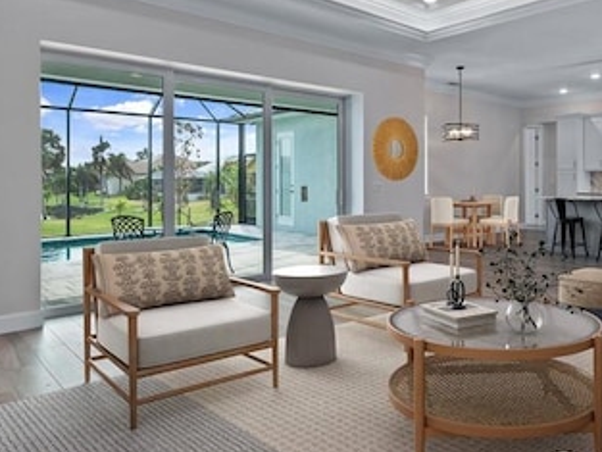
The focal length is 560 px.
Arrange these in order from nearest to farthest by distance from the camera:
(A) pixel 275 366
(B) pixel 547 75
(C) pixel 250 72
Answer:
1. (A) pixel 275 366
2. (C) pixel 250 72
3. (B) pixel 547 75

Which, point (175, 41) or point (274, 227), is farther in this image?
point (274, 227)

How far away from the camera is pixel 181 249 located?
3.64 metres

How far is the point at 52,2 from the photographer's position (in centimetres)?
477

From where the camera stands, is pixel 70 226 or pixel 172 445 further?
pixel 70 226

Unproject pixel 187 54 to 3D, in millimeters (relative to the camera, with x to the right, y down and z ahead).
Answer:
(-1004, -1596, 5438)

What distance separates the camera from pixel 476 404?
8.03ft

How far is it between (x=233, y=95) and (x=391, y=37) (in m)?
1.87

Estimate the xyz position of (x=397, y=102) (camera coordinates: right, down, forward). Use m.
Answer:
(1.25, -1.59, 7.09)

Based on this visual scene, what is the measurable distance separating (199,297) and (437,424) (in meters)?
1.74

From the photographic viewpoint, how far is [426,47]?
6684 mm

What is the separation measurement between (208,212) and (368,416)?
358 centimetres

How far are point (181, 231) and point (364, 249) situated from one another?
205 cm

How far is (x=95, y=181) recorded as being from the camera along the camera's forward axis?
5455 millimetres

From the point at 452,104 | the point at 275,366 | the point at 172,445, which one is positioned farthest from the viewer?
the point at 452,104

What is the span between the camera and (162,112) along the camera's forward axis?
562 centimetres

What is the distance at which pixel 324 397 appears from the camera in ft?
10.4

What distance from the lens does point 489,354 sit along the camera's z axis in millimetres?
2198

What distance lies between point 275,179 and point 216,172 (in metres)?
0.70

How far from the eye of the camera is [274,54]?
5.98 metres

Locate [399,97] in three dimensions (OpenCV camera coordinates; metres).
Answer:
(1.28, -1.67, 7.10)

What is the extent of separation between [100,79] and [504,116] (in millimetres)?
8071

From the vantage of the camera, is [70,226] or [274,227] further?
[274,227]
